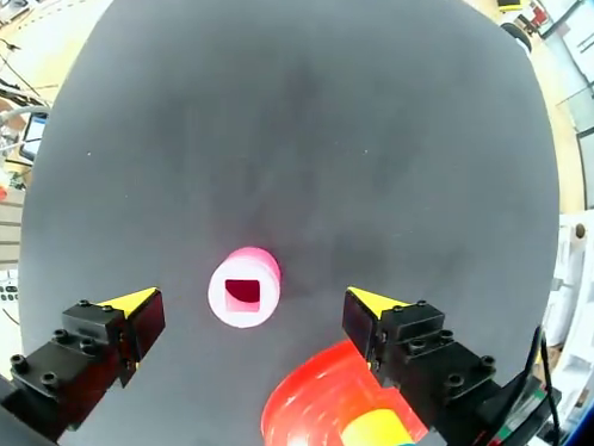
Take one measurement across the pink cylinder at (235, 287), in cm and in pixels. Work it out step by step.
Real size ≈ 3.3 cm
Opposite edges: (209, 287), (279, 287)
Size in pixels = 279 - 209 = 70 px
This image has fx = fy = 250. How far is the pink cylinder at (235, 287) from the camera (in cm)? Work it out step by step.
Depth = focal length × real size / size in pixels = 250 × 3.3 / 70 = 11.8 cm
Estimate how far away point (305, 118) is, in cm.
17.4
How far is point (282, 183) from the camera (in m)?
0.170
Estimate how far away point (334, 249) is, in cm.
16.3
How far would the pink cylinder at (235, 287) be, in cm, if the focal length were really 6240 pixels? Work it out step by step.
Depth = focal length × real size / size in pixels = 6240 × 3.3 / 70 = 294.2 cm
